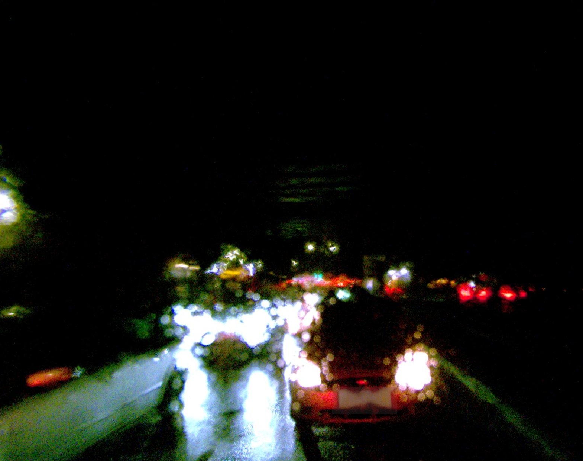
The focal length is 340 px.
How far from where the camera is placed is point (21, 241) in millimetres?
14374

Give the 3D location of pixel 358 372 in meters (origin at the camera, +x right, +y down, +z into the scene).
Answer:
(0.70, 1.50, 3.40)

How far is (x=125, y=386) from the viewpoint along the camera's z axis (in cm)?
362

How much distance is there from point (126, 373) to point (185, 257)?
22.8 metres

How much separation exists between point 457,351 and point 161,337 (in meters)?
5.98

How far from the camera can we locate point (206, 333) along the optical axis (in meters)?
8.55

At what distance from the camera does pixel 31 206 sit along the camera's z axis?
16022mm

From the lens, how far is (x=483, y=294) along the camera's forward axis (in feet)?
72.3

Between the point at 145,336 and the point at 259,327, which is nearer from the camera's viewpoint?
the point at 145,336

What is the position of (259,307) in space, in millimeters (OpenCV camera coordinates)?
(-911, 2309, 10483)

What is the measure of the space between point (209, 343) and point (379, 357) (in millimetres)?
5634

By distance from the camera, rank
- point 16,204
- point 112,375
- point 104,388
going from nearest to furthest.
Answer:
point 104,388, point 112,375, point 16,204

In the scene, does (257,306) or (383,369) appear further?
(257,306)

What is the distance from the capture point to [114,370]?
3.66 metres

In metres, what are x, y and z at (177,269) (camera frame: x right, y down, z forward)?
(-7.30, 2.64, 24.36)

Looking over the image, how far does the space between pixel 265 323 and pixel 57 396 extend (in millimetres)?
6039

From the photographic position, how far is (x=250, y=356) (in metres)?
8.47

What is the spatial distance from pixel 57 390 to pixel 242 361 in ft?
19.1

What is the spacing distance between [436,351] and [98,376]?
6.45m

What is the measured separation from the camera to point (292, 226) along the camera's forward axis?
19468 mm

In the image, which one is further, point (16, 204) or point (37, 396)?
point (16, 204)

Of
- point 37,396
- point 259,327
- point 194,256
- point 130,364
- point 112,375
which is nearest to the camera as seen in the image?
point 37,396

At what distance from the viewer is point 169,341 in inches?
184
